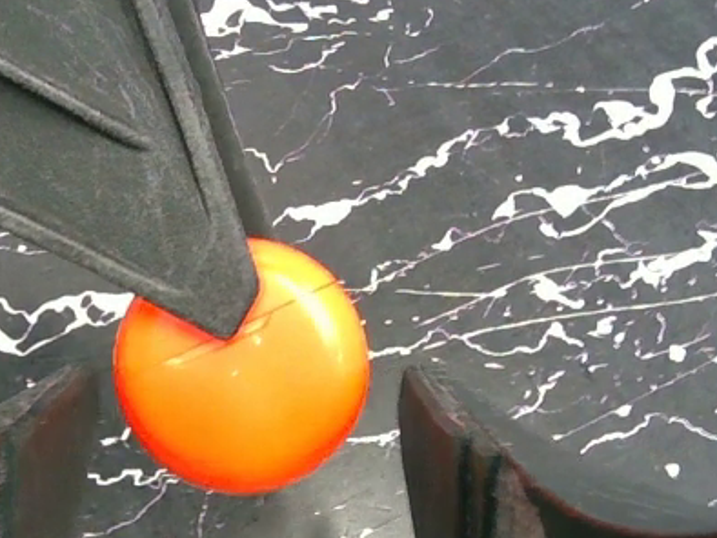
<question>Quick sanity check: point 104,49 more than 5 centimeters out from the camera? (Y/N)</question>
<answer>Y</answer>
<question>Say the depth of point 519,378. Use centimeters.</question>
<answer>28.6 centimeters</answer>
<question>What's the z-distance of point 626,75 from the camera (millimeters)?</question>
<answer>372 millimeters</answer>
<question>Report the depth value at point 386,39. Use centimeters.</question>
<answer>36.5 centimeters</answer>
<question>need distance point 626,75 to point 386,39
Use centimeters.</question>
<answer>12.0 centimeters</answer>
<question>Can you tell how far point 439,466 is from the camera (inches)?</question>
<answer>4.7 inches</answer>
